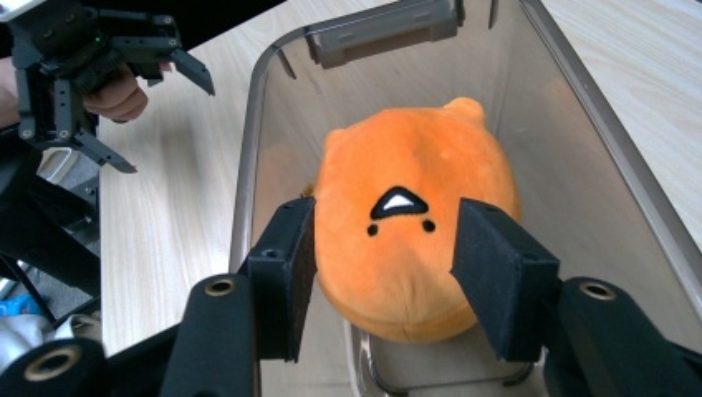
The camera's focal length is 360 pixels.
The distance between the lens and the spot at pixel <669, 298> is 11.6 cm.
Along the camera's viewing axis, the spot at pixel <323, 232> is 18.4 cm out.
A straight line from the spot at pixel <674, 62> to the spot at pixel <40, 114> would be 50.2 cm long.
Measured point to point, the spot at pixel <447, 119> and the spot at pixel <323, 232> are 9.5 cm apart.
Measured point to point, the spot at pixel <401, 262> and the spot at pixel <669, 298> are 9.2 cm apart.
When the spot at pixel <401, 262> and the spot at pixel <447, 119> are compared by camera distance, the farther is the spot at pixel <447, 119>.
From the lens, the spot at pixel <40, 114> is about 26.2 cm away.
